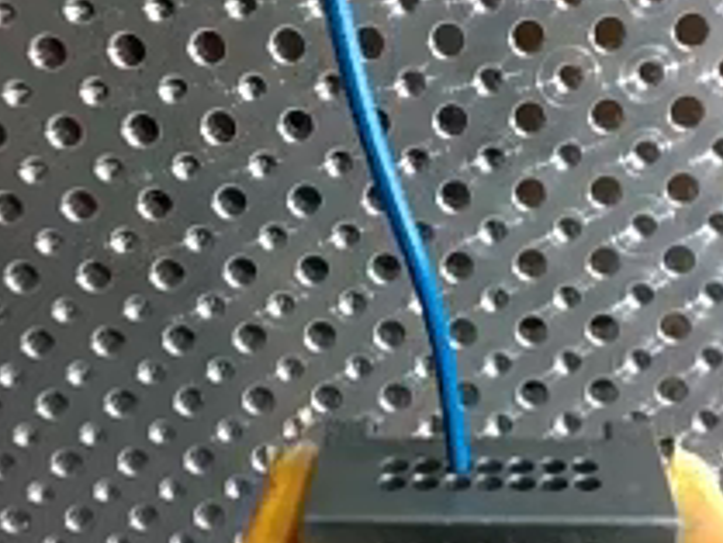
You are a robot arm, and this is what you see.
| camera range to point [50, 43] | 280 millimeters |
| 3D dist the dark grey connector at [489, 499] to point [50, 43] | 207 millimeters |
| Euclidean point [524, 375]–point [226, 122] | 107 millimeters |
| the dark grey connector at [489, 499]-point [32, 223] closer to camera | the dark grey connector at [489, 499] |
